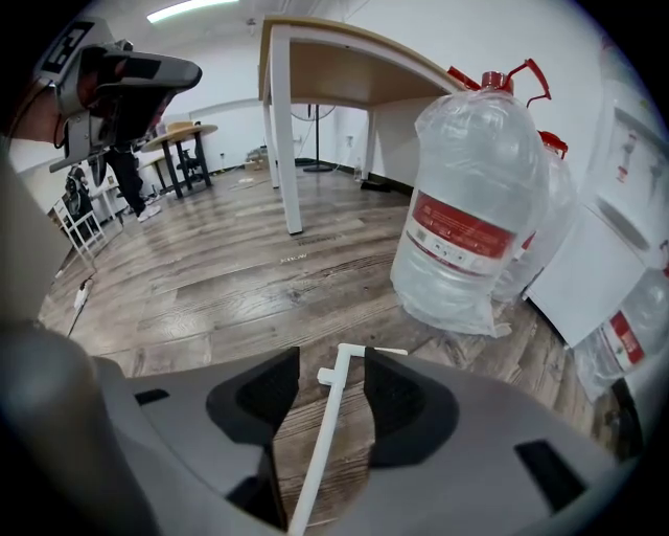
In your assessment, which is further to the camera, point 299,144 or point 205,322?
point 299,144

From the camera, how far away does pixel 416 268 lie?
306 millimetres

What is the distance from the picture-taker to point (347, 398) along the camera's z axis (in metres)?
0.220

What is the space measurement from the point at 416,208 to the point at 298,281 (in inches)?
12.84

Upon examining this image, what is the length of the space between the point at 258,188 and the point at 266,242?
0.961 metres

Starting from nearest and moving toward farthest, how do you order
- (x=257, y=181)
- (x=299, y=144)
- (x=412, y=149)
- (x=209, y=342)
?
(x=209, y=342), (x=412, y=149), (x=257, y=181), (x=299, y=144)

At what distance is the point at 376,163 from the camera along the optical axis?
50.24 inches

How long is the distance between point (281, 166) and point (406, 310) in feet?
1.794

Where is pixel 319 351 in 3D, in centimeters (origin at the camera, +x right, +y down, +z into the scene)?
(-2.6, 15.0, 28.2)

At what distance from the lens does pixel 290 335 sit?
0.303m

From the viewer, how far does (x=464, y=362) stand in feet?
0.815

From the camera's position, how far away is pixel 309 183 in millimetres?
1286

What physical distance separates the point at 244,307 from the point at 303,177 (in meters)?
1.601

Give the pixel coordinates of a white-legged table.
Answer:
(283, 135)

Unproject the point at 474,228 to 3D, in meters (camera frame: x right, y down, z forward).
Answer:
(0.213, -0.066, 0.188)

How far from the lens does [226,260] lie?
18.82 inches

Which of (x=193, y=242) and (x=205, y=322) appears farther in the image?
(x=193, y=242)

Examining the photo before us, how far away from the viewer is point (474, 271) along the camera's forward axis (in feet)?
0.732

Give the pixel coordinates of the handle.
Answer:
(319, 441)
